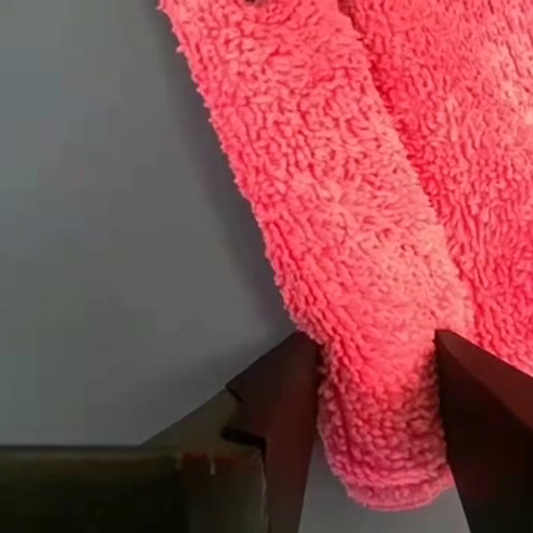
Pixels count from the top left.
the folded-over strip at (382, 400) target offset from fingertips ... Right: 2 mm, down: 5 mm, back: 12 mm
